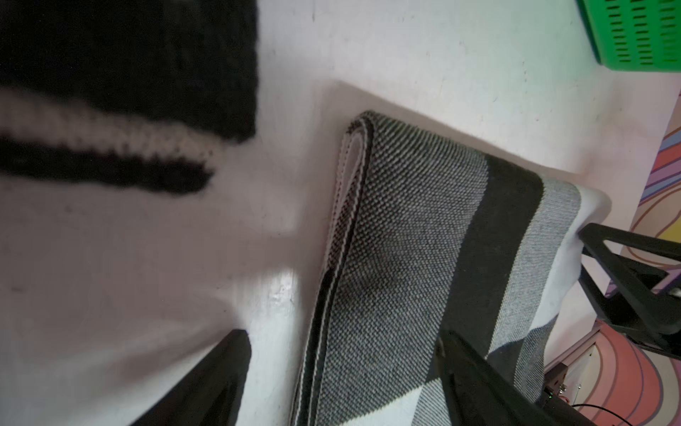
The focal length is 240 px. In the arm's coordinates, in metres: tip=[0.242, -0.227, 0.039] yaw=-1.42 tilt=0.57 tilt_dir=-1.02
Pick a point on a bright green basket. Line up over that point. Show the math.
Bright green basket: at (623, 34)
Where the gripper would land: (327, 325)
Error right in the image ≈ 0.237 m
Error up in the image ≈ 0.142 m
Image right, in the arm's axes = (cos(yaw), sin(yaw)) = (cos(-1.42), sin(-1.42)) = (0.150, -0.989)
Image up, in the arm's axes = (-sin(yaw), cos(yaw)) = (0.989, 0.150)
Move = error right × image right + error up × image up = 0.237 × (0.150, -0.989) + 0.142 × (0.989, 0.150) = (0.176, -0.213) m
Goal = tip + move = (0.242, -0.227) + (0.176, -0.213) = (0.418, -0.440) m
Distance to move = √(0.176² + (-0.213)²) = 0.276 m
Lined up already (within 0.02 m)? 0.276 ≥ 0.02, so no
